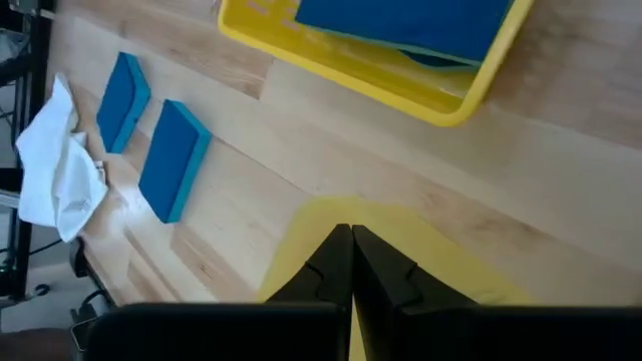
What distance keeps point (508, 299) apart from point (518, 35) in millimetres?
124

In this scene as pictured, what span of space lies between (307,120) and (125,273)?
33.4 centimetres

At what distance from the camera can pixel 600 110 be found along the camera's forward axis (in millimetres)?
133

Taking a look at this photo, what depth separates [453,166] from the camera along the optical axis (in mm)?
168

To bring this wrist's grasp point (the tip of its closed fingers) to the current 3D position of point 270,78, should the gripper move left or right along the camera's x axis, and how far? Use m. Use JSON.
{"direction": "left", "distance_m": 0.049}

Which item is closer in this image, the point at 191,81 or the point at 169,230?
the point at 191,81

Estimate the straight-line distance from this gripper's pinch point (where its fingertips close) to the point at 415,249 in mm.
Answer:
82

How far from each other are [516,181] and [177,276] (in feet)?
1.032

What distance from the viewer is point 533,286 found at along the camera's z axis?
0.149m

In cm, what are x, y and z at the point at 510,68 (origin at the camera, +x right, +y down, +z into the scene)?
(8.9, -5.3, 15.2)

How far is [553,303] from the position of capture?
144 mm

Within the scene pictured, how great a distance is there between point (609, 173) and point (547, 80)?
0.047 metres

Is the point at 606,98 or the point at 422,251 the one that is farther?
the point at 422,251

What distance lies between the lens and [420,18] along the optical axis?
14.2 cm

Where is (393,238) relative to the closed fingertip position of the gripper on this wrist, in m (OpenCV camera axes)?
(0.031, 0.013, 0.077)

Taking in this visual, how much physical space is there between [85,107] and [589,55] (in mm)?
570

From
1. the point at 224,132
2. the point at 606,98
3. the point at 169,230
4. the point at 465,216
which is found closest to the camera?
the point at 606,98

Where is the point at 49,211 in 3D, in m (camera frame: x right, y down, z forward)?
(-0.383, 0.041, 0.457)

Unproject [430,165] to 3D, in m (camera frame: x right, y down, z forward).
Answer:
(0.059, -0.009, 0.176)

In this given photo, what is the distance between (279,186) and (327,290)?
0.183 m

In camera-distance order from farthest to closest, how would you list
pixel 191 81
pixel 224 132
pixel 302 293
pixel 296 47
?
pixel 191 81 > pixel 224 132 > pixel 296 47 > pixel 302 293

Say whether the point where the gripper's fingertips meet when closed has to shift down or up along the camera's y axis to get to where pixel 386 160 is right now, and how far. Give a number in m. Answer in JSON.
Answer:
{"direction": "up", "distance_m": 0.031}

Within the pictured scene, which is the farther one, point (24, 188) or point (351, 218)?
point (24, 188)

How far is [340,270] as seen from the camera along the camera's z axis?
0.238 feet

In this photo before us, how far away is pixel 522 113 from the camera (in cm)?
15.0

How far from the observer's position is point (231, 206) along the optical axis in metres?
0.278

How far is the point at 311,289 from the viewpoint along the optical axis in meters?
0.064
